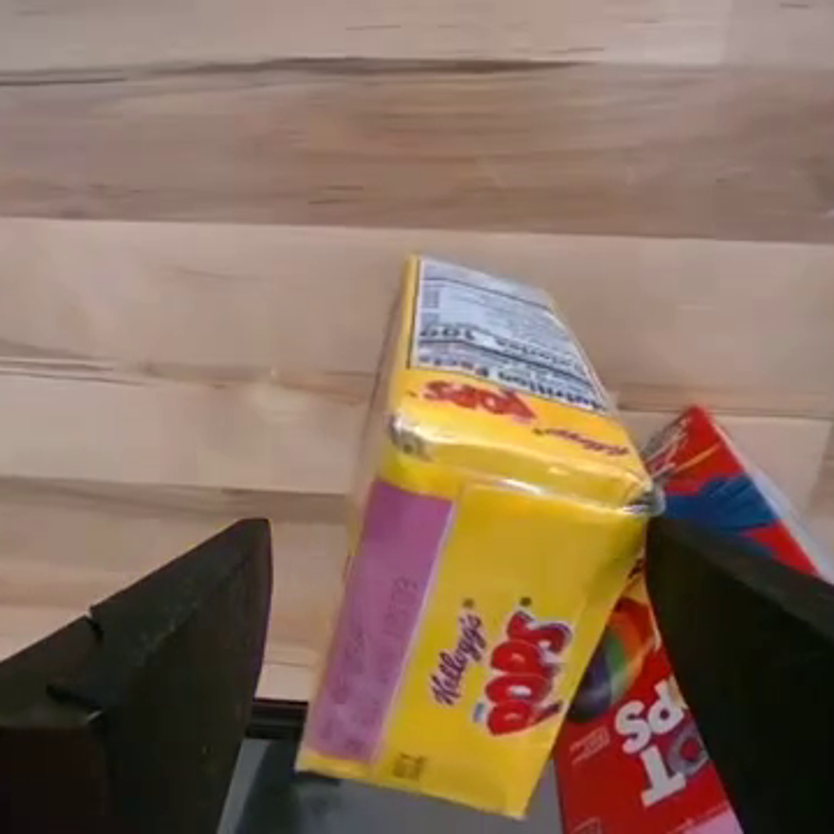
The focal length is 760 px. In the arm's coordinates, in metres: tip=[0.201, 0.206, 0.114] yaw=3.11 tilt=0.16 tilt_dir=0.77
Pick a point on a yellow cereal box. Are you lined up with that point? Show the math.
Yellow cereal box: pixel (499, 524)
Spot straight below the gripper: (469, 547)
Error right in the picture: about 0.004 m
Error up in the picture: about 0.006 m
Picture right, in the arm's axes = (cos(yaw), sin(yaw)) = (cos(3.11), sin(3.11)) = (-1.000, 0.032)
Picture up, in the arm's axes = (-sin(yaw), cos(yaw)) = (-0.032, -1.000)
Move = error right * picture right + error up * picture up = 0.004 * (-1.000, 0.032) + 0.006 * (-0.032, -1.000) = (-0.004, -0.006) m
Target = tip + move = (0.201, 0.206) + (-0.004, -0.006) = (0.197, 0.200) m
Distance to move = sqrt((-0.004)^2 + (-0.006)^2) = 0.007 m
Lined up (within 0.02 m)? 0.007 < 0.02, so yes
